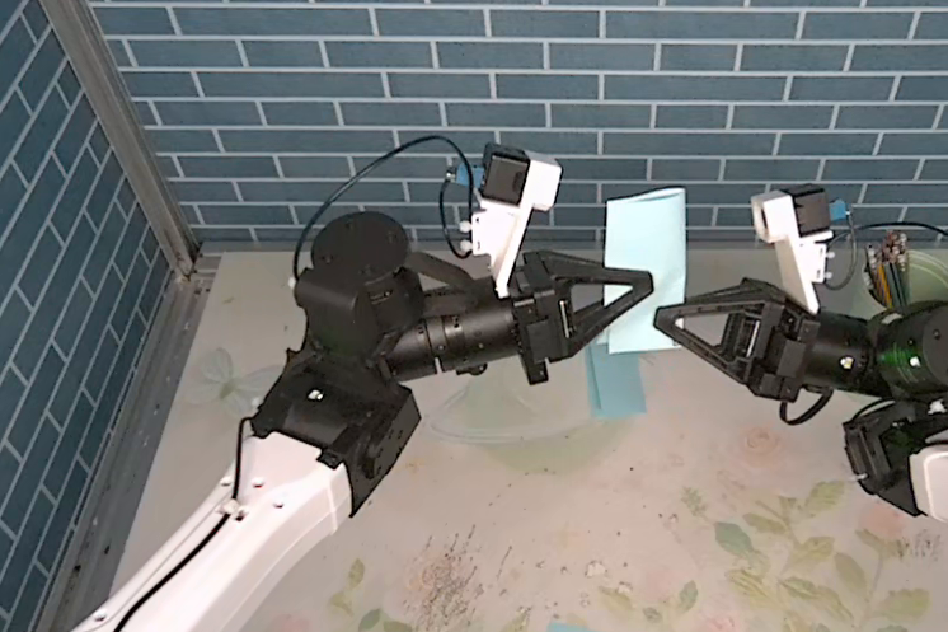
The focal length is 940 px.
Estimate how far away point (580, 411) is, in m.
1.07
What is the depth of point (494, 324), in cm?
60.6
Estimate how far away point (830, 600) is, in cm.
92.6
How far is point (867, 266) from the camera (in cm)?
99.6
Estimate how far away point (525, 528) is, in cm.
97.6
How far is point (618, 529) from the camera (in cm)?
97.4
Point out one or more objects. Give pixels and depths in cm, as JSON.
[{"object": "coloured pencils in cup", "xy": [885, 263], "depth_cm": 98.1}]
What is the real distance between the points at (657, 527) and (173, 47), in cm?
74.9
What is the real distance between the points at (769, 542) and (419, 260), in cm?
56.8
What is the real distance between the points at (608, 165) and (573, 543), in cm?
46.8
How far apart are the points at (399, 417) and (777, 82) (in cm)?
68.6
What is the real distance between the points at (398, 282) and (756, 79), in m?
0.66
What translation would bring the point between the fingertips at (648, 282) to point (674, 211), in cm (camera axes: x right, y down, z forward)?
1.7, -4.8, -1.1
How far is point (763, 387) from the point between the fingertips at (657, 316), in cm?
9.0
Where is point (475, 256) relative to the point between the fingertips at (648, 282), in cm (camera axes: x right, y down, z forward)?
-11.5, -1.6, -3.7
